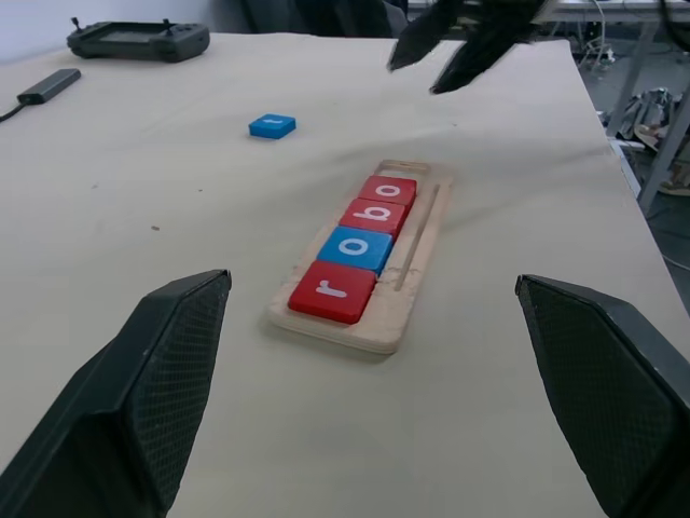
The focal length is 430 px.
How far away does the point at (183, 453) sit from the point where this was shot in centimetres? 7.3
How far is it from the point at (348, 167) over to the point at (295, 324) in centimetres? 15.9
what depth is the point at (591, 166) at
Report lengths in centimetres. 29.7
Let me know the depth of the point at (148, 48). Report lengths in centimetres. 55.9
